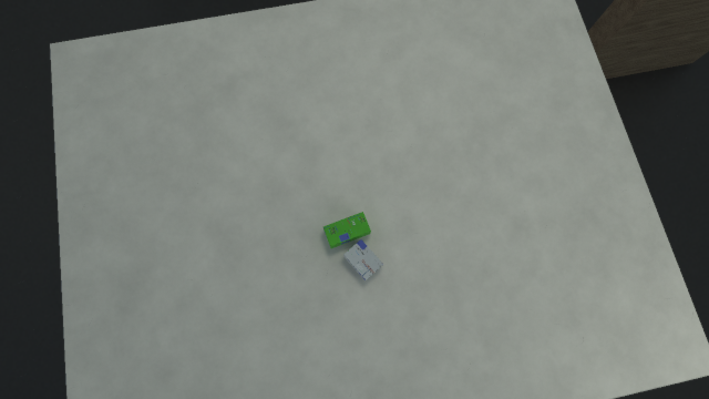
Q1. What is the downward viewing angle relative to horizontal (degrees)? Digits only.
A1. 75

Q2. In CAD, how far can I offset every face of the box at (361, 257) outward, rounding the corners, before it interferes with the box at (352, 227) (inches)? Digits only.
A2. 0.2

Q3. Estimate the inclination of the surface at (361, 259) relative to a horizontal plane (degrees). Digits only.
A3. 0

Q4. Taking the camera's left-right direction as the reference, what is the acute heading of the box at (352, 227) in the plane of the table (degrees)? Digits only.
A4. 21

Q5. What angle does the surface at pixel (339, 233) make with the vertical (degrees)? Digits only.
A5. 90

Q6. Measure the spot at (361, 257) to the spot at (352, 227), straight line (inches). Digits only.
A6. 2.0

